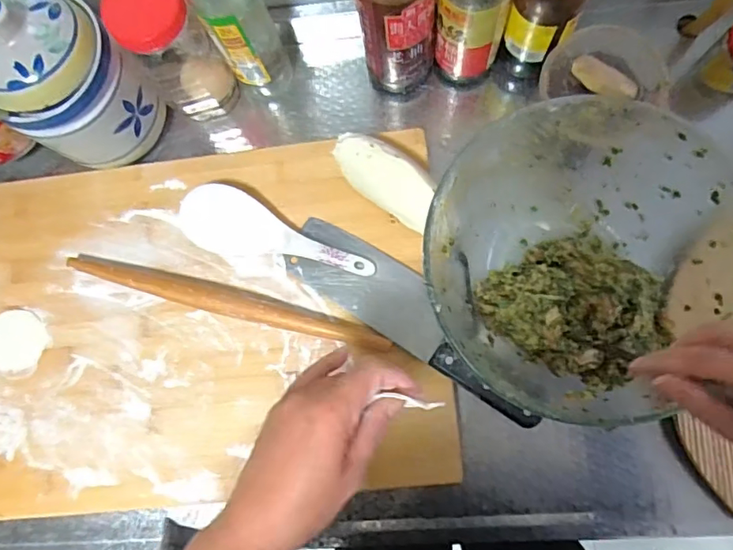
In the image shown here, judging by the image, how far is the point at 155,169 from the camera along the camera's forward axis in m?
0.576

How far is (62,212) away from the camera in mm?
592

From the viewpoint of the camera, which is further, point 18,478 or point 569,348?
point 18,478

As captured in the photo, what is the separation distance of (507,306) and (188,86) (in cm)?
40.3

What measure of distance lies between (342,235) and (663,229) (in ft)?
1.014

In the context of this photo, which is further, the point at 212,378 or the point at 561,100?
the point at 212,378

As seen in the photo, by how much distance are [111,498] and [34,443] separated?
101 mm

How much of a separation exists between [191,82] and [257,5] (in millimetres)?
124

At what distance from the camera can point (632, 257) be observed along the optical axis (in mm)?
539

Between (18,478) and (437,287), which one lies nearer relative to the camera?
(437,287)

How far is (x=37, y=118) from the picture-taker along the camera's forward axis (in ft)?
1.584

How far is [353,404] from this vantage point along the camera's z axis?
1.013 feet

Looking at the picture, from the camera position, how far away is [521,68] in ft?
1.917

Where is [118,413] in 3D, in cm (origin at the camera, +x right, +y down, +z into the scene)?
(-25.3, 14.1, 54.7)

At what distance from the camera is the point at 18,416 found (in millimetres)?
561

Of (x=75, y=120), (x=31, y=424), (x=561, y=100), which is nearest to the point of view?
(x=561, y=100)

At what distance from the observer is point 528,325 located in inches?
20.15

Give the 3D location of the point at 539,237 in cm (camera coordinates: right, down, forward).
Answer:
(17.9, -3.9, 55.5)

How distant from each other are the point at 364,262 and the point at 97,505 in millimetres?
362

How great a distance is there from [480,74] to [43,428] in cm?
59.0

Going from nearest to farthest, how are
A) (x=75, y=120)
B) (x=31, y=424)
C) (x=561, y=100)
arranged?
(x=561, y=100) < (x=75, y=120) < (x=31, y=424)

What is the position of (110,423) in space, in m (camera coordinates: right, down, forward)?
(-0.261, 0.151, 0.545)

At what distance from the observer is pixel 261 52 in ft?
1.703
